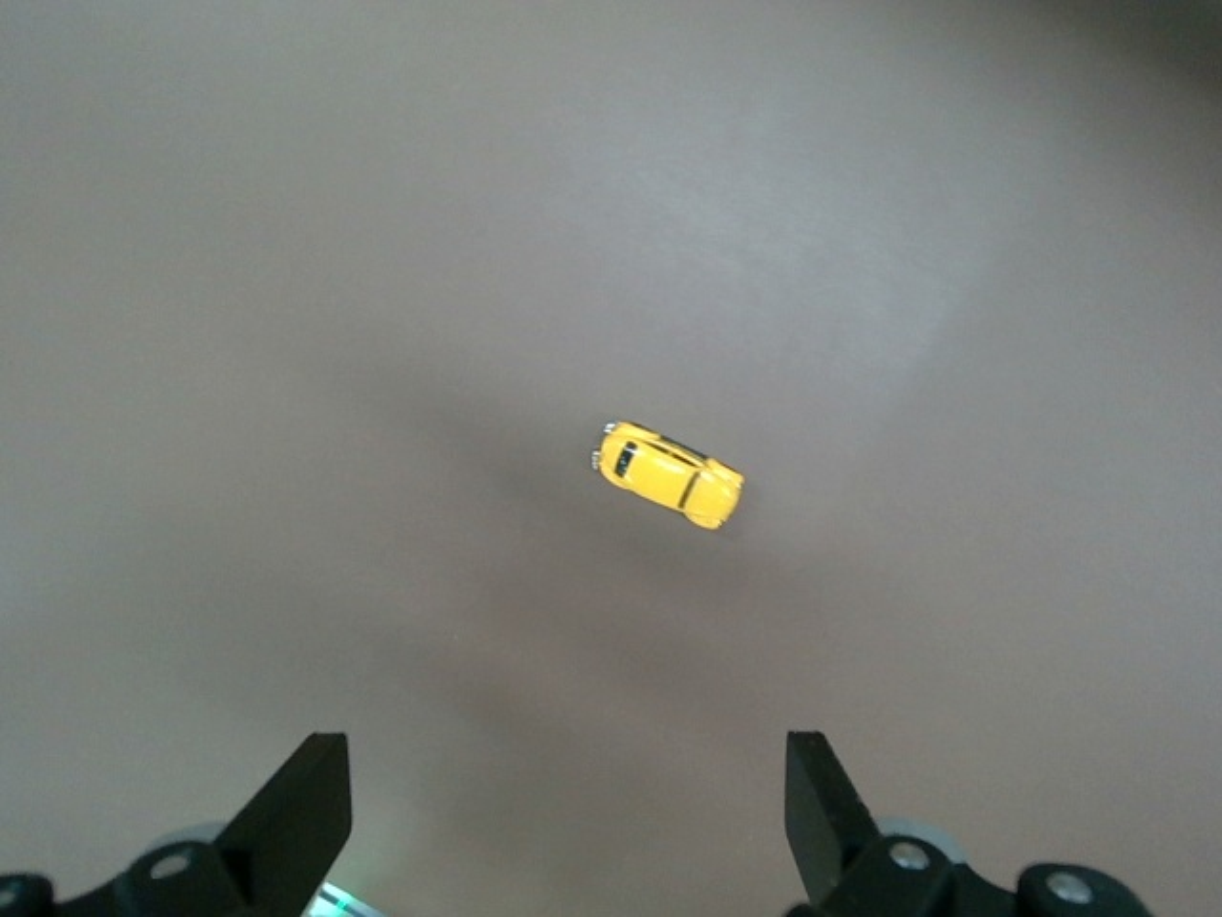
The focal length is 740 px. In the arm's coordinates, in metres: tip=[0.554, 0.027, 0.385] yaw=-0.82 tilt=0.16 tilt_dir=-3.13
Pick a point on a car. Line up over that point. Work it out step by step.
Car: pixel (634, 457)
Going straight down, the gripper lands at: (659, 446)
Gap right in the picture: about -0.017 m
Gap up in the picture: about -0.007 m
Picture right, in the arm's axes = (cos(yaw), sin(yaw)) = (cos(-0.82), sin(-0.82)) = (0.682, -0.731)
Picture up, in the arm's axes = (-sin(yaw), cos(yaw)) = (0.731, 0.682)
Move = gap right * picture right + gap up * picture up = -0.017 * (0.682, -0.731) + (-0.007) * (0.731, 0.682) = (-0.017, 0.008) m
Goal = tip + move = (0.554, 0.027) + (-0.017, 0.008) = (0.537, 0.035) m
Distance to move = sqrt((-0.017)^2 + 0.008^2) = 0.019 m
Lined up already (within 0.02 m)? 0.019 < 0.02, so yes
